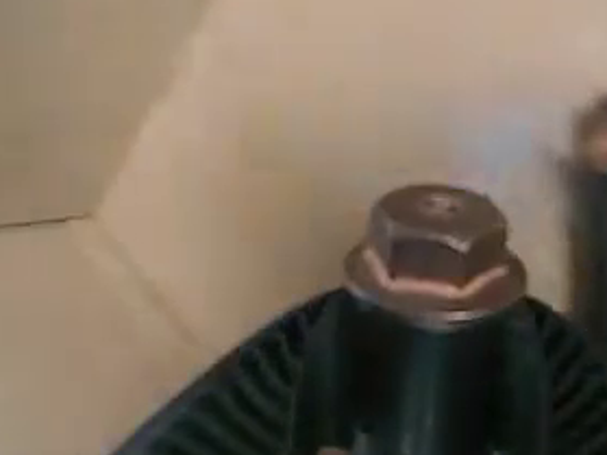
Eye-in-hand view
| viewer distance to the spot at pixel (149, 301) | 19.5 cm |
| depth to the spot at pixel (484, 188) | 15.7 cm |
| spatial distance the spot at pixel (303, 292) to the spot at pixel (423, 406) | 7.1 cm |
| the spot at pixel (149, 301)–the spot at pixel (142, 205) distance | 2.2 cm |
